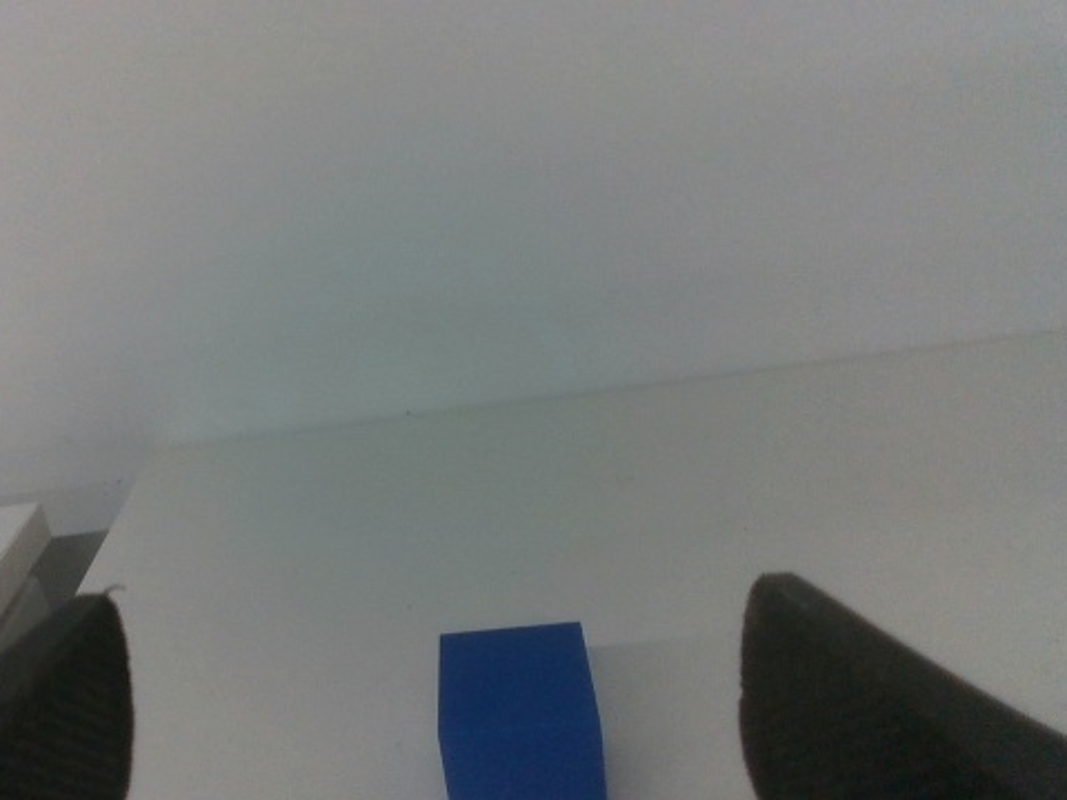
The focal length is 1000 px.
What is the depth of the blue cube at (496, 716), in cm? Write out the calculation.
True span ≈ 4.9 cm
Endpoints: (439, 721), (597, 709)
Span in the image = √((597 − 439)² + (721 − 709)²) = 158 px
Distance = focal length × true span ÷ span in the image = 1000 × 4.9 ÷ 158 = 31.0 cm
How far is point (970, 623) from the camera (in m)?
0.390
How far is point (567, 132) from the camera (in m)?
0.568
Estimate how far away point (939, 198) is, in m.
0.583
